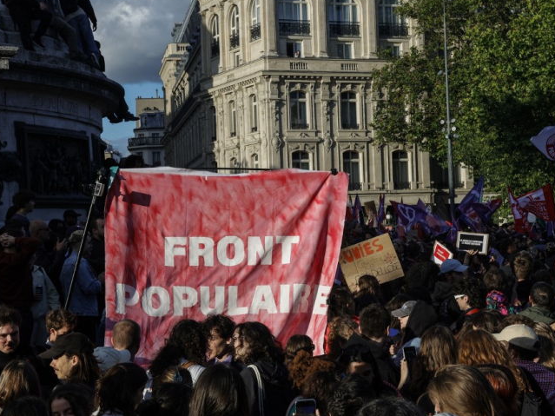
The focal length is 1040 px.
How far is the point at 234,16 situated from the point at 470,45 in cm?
1890

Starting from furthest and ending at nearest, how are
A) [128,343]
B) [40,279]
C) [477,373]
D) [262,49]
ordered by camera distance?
[262,49]
[40,279]
[128,343]
[477,373]

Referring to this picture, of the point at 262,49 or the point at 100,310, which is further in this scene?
the point at 262,49

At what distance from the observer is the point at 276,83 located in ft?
192

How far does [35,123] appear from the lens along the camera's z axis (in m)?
16.4

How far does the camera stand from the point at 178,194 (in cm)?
801

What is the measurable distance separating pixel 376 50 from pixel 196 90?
1541 cm

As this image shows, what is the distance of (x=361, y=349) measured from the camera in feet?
21.4

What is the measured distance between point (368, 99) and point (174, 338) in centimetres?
5422

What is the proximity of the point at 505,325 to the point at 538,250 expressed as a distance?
11515 mm

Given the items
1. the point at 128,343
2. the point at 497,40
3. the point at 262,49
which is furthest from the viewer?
the point at 262,49

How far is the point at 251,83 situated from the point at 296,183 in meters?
52.0

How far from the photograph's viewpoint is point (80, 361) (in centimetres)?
616

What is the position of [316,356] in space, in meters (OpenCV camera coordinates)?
(0.23, 0.87, 6.09)

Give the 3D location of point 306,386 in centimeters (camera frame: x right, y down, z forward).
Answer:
(15, 96, 561)

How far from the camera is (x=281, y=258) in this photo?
26.7ft

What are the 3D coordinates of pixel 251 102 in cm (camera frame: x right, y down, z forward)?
(-152, -619, 6061)

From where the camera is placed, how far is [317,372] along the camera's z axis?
5.66 meters

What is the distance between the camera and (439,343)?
6.41 meters

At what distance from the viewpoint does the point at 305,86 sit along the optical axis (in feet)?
194

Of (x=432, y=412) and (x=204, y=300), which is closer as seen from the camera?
(x=432, y=412)

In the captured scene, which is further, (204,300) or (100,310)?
(100,310)

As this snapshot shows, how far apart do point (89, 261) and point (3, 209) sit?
211 inches
